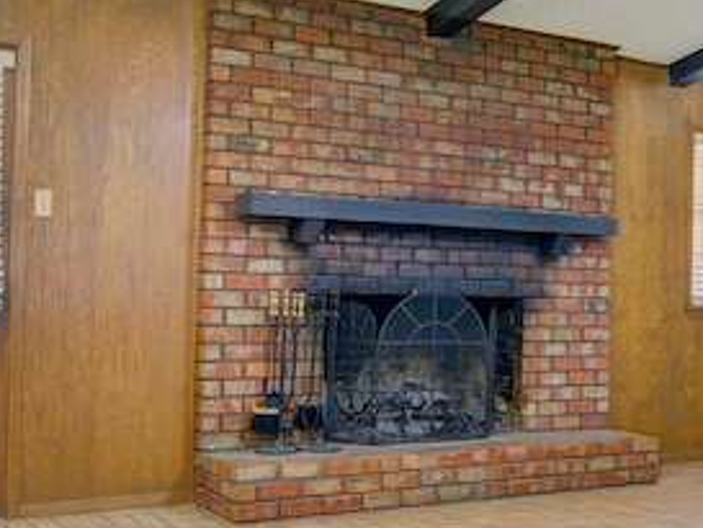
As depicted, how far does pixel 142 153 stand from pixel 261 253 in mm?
718

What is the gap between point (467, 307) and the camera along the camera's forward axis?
17.4 feet

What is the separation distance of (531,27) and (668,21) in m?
0.76

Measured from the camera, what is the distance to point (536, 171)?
5676 mm

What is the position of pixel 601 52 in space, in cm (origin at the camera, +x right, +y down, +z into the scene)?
(146, -123, 588)

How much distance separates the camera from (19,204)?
4575 mm

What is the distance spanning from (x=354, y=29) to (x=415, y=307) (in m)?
1.44

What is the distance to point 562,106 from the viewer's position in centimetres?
576

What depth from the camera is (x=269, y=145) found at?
4.99 metres

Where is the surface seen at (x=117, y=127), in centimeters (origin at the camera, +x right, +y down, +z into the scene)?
(-107, -62, 477)

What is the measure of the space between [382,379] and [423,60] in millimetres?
1677

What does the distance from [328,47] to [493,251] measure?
140 centimetres

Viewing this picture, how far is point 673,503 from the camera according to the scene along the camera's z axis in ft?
16.4

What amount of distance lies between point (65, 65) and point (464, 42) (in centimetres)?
207

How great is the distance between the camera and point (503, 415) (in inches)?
222

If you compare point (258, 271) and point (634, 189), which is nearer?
point (258, 271)

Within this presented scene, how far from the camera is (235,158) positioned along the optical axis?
491cm

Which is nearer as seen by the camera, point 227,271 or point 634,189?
point 227,271

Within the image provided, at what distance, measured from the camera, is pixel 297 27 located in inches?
199

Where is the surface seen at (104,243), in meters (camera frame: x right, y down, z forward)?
(-1.12, -0.09, 4.74)
